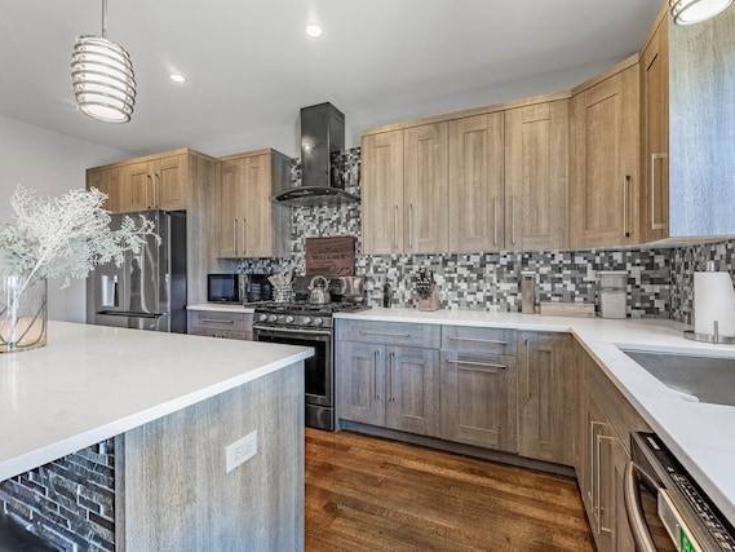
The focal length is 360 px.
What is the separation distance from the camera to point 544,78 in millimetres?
2738

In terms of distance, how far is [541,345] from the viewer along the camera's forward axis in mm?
2133

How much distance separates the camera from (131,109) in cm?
134

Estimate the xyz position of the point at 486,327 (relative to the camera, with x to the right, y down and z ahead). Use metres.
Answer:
(0.76, 0.33, 2.28)

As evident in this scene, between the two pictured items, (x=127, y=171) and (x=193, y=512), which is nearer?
(x=193, y=512)

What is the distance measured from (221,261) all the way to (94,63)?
280cm

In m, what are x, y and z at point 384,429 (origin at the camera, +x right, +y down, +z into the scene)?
(0.13, 1.15, 2.67)

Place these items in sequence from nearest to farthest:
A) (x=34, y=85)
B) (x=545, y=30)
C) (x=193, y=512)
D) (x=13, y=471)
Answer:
1. (x=13, y=471)
2. (x=193, y=512)
3. (x=545, y=30)
4. (x=34, y=85)

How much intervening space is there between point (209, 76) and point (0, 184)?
8.02 feet

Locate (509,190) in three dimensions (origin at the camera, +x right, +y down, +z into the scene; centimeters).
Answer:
(101, -61, 254)

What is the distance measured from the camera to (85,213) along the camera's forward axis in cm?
138

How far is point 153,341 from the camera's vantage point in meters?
1.53

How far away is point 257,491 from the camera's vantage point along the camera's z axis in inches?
46.7

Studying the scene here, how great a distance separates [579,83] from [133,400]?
10.8 ft

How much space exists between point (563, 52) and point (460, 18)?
0.87 meters

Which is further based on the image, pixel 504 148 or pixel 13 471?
pixel 504 148

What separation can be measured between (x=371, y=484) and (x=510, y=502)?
0.76 m

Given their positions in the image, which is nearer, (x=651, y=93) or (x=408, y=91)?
(x=651, y=93)

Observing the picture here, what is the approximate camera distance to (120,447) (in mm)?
791

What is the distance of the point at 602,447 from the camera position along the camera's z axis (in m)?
1.38

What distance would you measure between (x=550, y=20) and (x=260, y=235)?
2792 millimetres

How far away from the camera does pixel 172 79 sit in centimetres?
275

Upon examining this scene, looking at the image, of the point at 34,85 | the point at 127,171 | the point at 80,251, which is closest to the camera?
the point at 80,251
